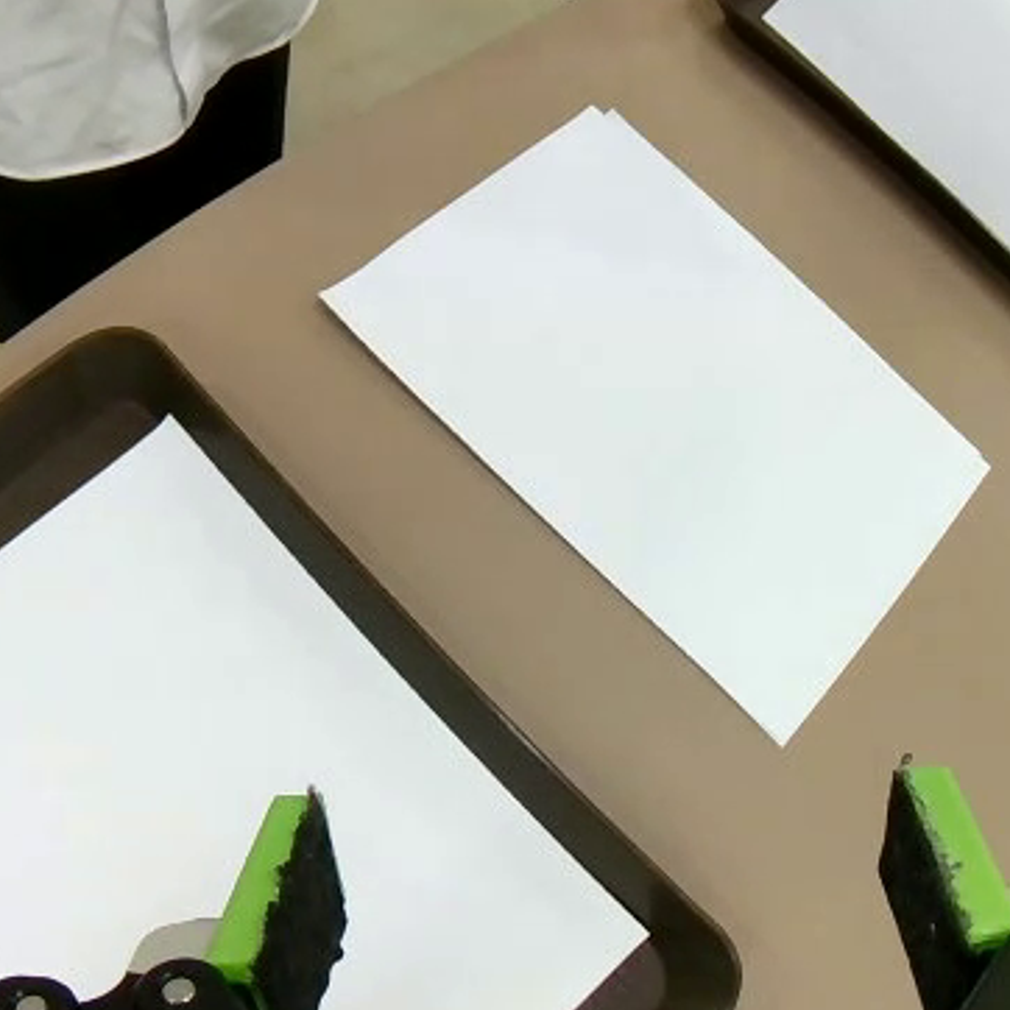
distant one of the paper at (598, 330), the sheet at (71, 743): The paper.
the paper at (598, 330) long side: 30.0cm.
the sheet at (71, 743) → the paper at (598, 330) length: 31.1cm.
